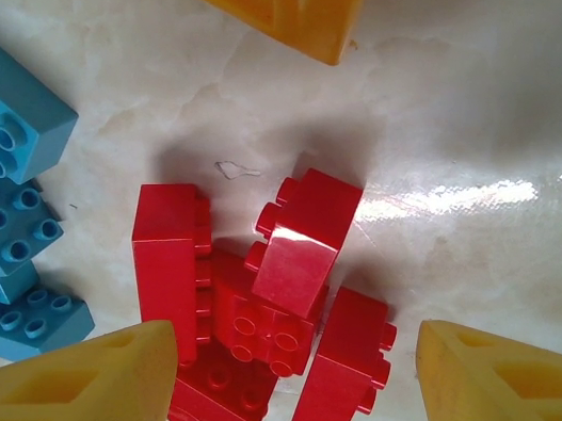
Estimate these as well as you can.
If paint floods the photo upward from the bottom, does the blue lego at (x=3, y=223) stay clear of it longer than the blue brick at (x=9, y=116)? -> no
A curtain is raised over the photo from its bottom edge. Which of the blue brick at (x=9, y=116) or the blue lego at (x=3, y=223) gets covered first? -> the blue lego
